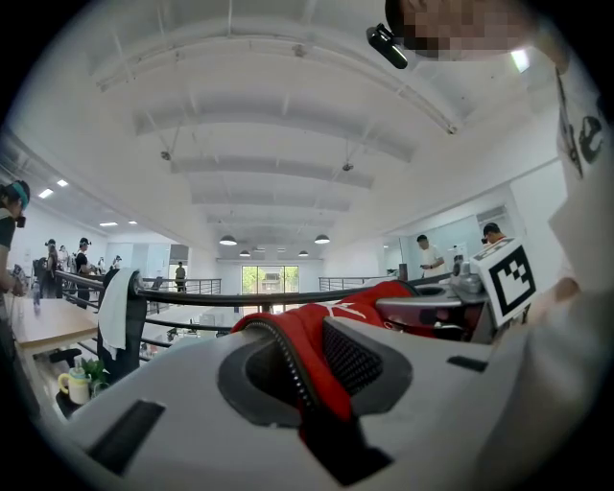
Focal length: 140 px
Query: How far does the camera sit from the point at x=329, y=222? Round it.
Result: approx. 21 ft
Query: Which sits further from the lens, the point at x=396, y=244 or the point at x=417, y=219?
Result: the point at x=396, y=244
Query: Between the point at x=208, y=173 and the point at x=229, y=243, which is nearer the lens?
Result: the point at x=208, y=173
Query: Next: the point at x=216, y=211 or the point at x=287, y=152, which is closer to the camera?
Result: the point at x=287, y=152
Query: What is the distance between the point at x=329, y=222 and the point at x=396, y=244, measured point to point? Round it.
Result: approx. 10 ft
Query: how far the point at x=287, y=152 from the point at x=208, y=173
Round it.
Result: approx. 7 ft
